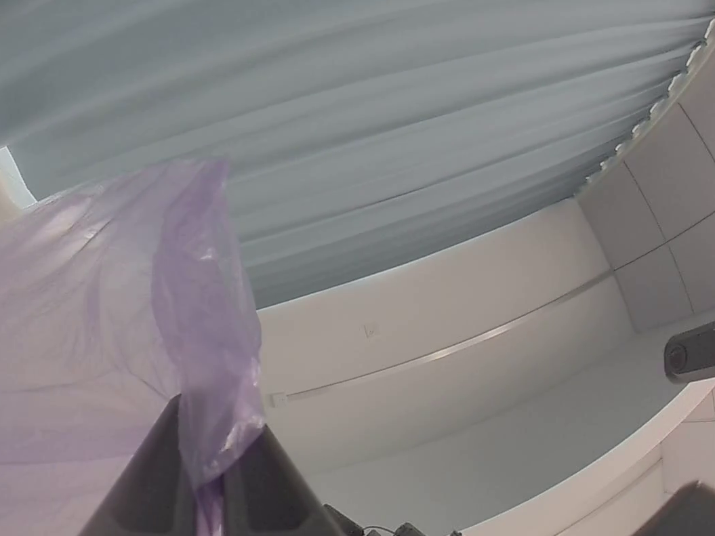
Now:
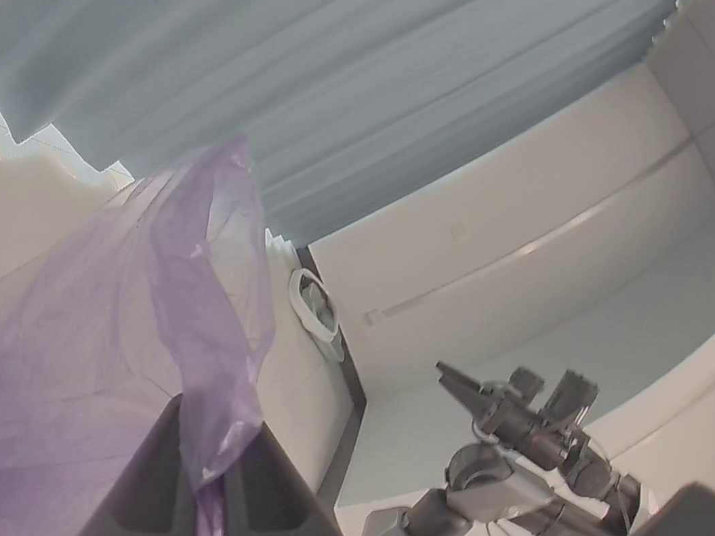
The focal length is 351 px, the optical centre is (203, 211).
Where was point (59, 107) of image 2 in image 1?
[17, 134]
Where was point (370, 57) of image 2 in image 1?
[309, 157]
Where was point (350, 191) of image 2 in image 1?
[275, 274]
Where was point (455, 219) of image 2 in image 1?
[371, 316]
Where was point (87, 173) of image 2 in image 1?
[26, 199]
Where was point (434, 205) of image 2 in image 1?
[353, 301]
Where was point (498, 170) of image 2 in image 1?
[419, 277]
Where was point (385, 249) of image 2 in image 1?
[300, 334]
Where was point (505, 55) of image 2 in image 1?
[437, 175]
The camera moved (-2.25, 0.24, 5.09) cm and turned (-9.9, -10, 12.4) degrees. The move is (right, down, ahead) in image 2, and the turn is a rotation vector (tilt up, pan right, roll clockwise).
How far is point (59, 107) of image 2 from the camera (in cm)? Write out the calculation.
Match in image 1: (17, 134)
Lens distortion: too large to triangulate
Depth ≈ 61.2 cm
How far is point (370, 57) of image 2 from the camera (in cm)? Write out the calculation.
Match in image 1: (309, 157)
Lens distortion: too large to triangulate
Depth ≈ 72.2 cm
